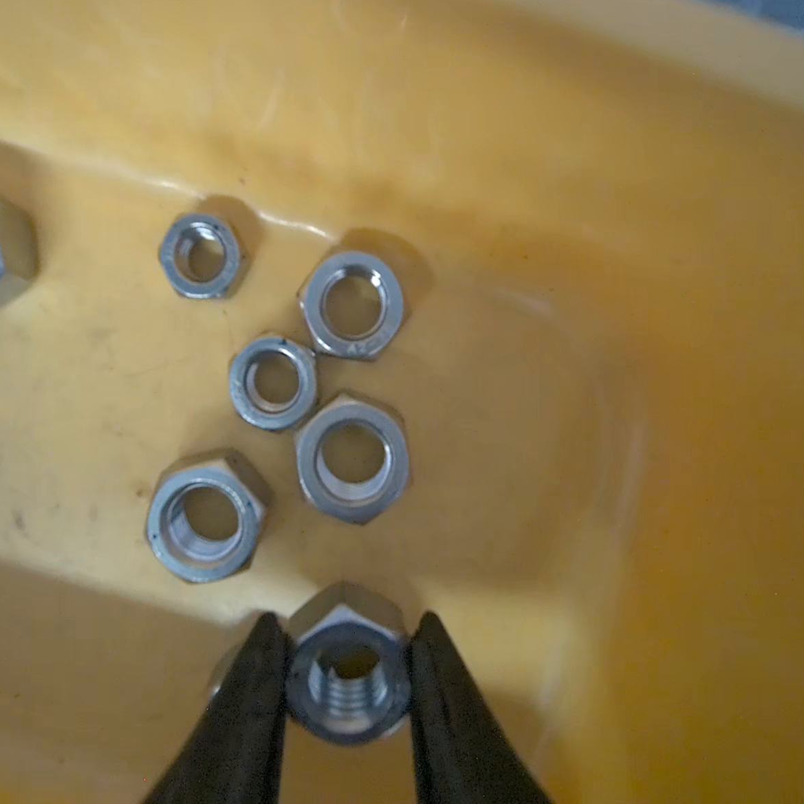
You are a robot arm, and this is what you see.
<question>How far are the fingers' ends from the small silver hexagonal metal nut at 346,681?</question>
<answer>0.6 cm, roughly.</answer>
